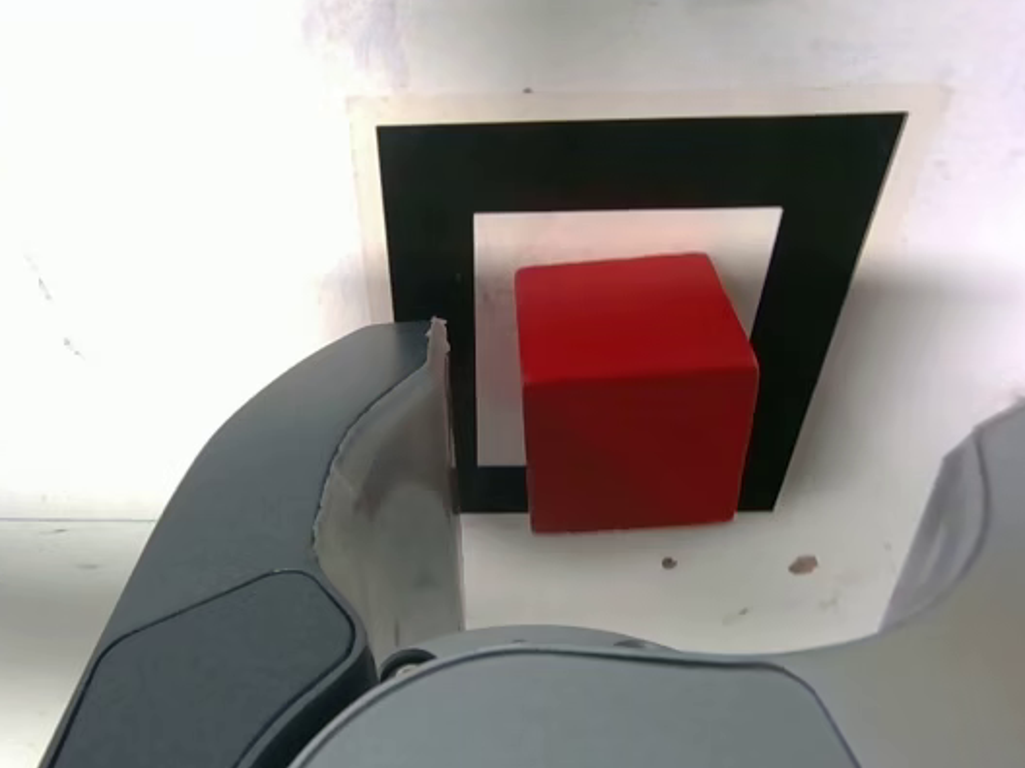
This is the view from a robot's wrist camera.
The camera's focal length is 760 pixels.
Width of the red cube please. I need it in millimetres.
About 40 mm.
